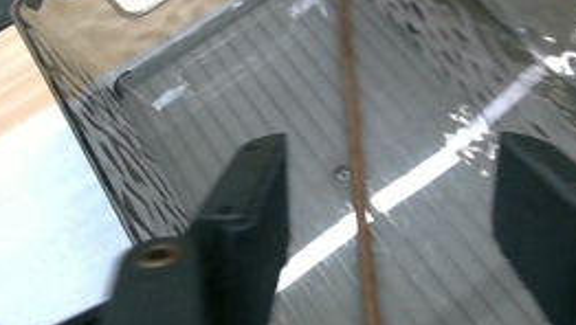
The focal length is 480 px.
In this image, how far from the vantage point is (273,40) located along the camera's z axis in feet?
0.902

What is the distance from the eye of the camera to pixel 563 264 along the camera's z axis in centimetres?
7.3

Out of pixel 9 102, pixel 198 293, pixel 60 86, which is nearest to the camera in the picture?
pixel 198 293

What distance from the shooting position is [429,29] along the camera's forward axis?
224mm

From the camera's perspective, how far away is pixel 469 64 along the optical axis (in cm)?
21.0

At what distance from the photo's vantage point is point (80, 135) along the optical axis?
18.9 cm

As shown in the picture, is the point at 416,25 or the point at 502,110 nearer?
the point at 502,110

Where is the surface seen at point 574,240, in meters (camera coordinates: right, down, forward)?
(0.045, 0.012, 0.070)

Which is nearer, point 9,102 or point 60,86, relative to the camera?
point 60,86

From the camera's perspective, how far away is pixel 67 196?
272mm

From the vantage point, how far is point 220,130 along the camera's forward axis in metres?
0.263

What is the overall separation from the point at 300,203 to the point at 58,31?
0.142m

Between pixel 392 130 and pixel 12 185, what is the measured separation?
0.682 ft

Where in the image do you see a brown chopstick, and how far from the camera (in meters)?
(359, 203), 0.231 meters

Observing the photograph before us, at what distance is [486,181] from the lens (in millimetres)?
221

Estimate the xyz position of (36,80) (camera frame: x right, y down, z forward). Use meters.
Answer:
(-0.161, -0.054, 0.330)

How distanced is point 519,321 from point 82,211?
0.727ft

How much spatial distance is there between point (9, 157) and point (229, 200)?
0.832 ft
